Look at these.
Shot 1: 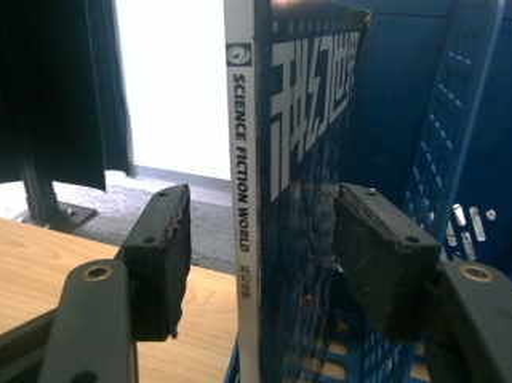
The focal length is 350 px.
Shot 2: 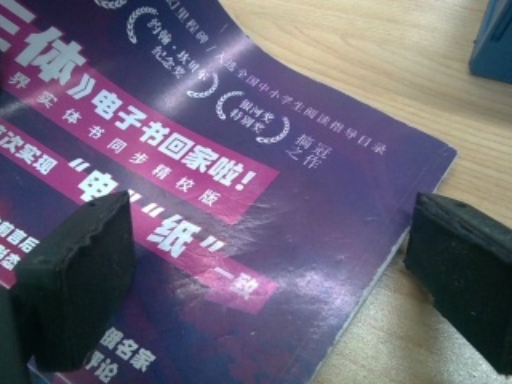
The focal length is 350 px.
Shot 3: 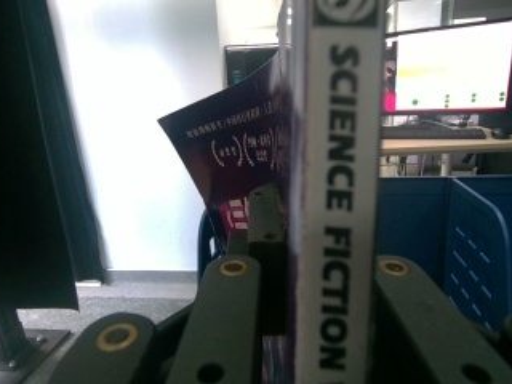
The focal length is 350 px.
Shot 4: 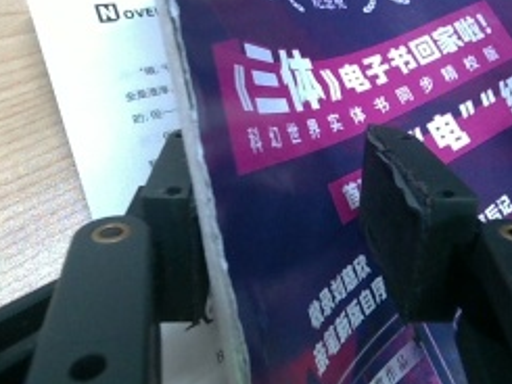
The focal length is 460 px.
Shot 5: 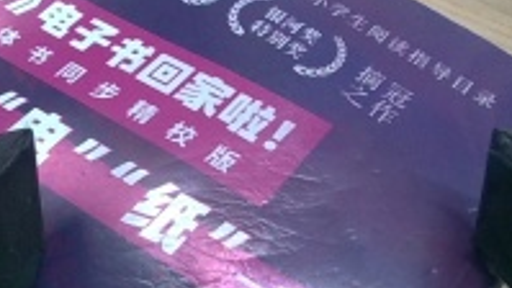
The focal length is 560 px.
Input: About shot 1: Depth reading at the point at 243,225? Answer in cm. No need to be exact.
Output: 8
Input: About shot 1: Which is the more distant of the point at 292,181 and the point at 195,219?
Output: point at 195,219
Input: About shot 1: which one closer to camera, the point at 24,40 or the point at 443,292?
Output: point at 443,292
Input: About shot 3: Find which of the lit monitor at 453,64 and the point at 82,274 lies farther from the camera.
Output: point at 82,274
